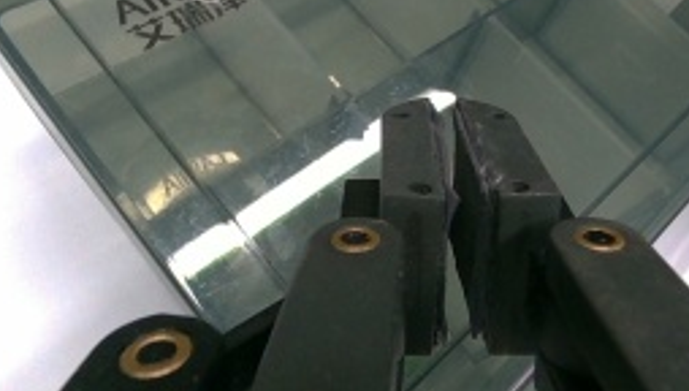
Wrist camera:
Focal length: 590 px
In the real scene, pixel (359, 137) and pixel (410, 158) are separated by 4 cm, point to point.
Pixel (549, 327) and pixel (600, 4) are 13 cm apart.
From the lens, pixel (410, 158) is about 9 cm away.
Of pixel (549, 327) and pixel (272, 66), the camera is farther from pixel (272, 66).
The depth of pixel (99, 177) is 12 cm.
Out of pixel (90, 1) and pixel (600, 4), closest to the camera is pixel (90, 1).
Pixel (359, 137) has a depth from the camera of 12 cm.
